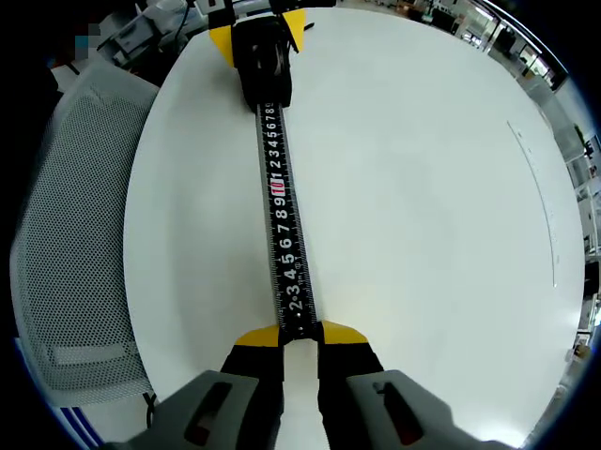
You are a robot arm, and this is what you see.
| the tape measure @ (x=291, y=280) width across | 0.022 meters |
